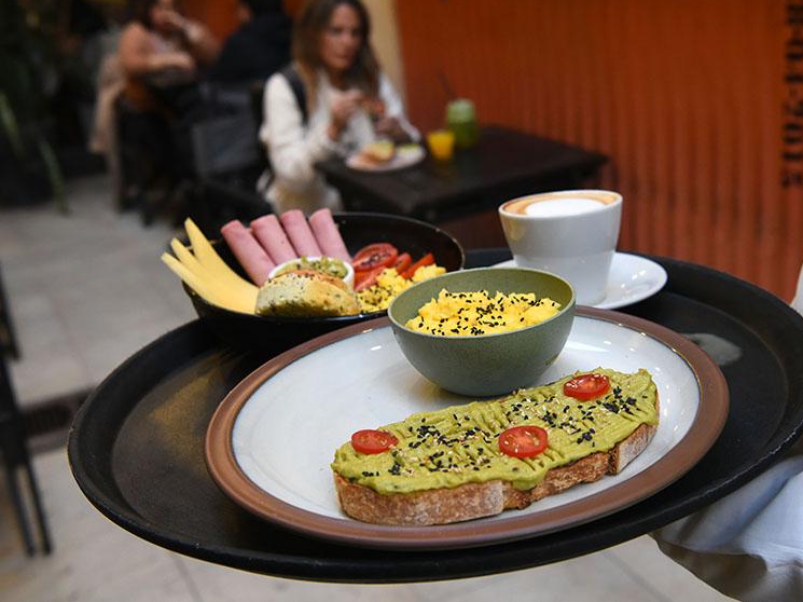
- the ceramic dish @ (387, 390) longest dimension (metres): 0.270
- the green ceramic bowl @ (486, 350) grasp width (metres): 0.092
- distance from camera to the ceramic dish @ (387, 390) (metres): 0.813
